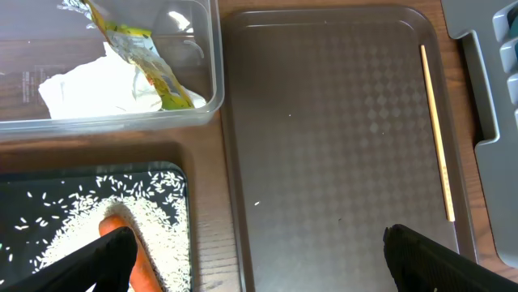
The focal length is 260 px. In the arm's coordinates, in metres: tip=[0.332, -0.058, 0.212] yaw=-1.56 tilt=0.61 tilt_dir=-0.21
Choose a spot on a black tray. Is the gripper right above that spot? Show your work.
Black tray: at (33, 212)
Going straight down, the gripper lands at: (231, 199)
Error right in the picture: about -0.211 m
Error up in the picture: about -0.016 m
Picture right, in the arm's axes = (cos(yaw), sin(yaw)) = (cos(-1.56), sin(-1.56)) = (0.011, -1.000)
Picture up, in the arm's axes = (-sin(yaw), cos(yaw)) = (1.000, 0.011)
Move = error right * picture right + error up * picture up = -0.211 * (0.011, -1.000) + (-0.016) * (1.000, 0.011) = (-0.018, 0.211) m
Goal = tip + move = (0.332, -0.058) + (-0.018, 0.211) = (0.314, 0.153) m
Length of the move = sqrt((-0.018)^2 + 0.211^2) = 0.212 m
Lined up (within 0.02 m)? 0.212 >= 0.02, so no
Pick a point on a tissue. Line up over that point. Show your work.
Tissue: at (89, 89)
Going straight down, the gripper lands at: (231, 199)
Error right in the picture: about -0.164 m
Error up in the picture: about 0.121 m
Picture right, in the arm's axes = (cos(yaw), sin(yaw)) = (cos(-1.56), sin(-1.56)) = (0.011, -1.000)
Picture up, in the arm's axes = (-sin(yaw), cos(yaw)) = (1.000, 0.011)
Move = error right * picture right + error up * picture up = -0.164 * (0.011, -1.000) + 0.121 * (1.000, 0.011) = (0.119, 0.165) m
Goal = tip + move = (0.332, -0.058) + (0.119, 0.165) = (0.451, 0.107) m
Length of the move = sqrt(0.119^2 + 0.165^2) = 0.203 m
Already lined up (within 0.02 m)? 0.203 >= 0.02, so no
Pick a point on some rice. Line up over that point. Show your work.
Rice: at (154, 219)
Going straight down, the gripper lands at: (231, 199)
Error right in the picture: about -0.086 m
Error up in the picture: about -0.023 m
Picture right, in the arm's axes = (cos(yaw), sin(yaw)) = (cos(-1.56), sin(-1.56)) = (0.011, -1.000)
Picture up, in the arm's axes = (-sin(yaw), cos(yaw)) = (1.000, 0.011)
Move = error right * picture right + error up * picture up = -0.086 * (0.011, -1.000) + (-0.023) * (1.000, 0.011) = (-0.024, 0.086) m
Goal = tip + move = (0.332, -0.058) + (-0.024, 0.086) = (0.308, 0.028) m
Length of the move = sqrt((-0.024)^2 + 0.086^2) = 0.089 m
Already lined up (within 0.02 m)? 0.089 >= 0.02, so no
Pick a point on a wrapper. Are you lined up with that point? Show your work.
Wrapper: at (150, 69)
Going straight down, the gripper lands at: (231, 199)
Error right in the picture: about -0.089 m
Error up in the picture: about 0.132 m
Picture right, in the arm's axes = (cos(yaw), sin(yaw)) = (cos(-1.56), sin(-1.56)) = (0.011, -1.000)
Picture up, in the arm's axes = (-sin(yaw), cos(yaw)) = (1.000, 0.011)
Move = error right * picture right + error up * picture up = -0.089 * (0.011, -1.000) + 0.132 * (1.000, 0.011) = (0.131, 0.090) m
Goal = tip + move = (0.332, -0.058) + (0.131, 0.090) = (0.463, 0.032) m
Length of the move = sqrt(0.131^2 + 0.090^2) = 0.159 m
Lined up (within 0.02 m)? 0.159 >= 0.02, so no
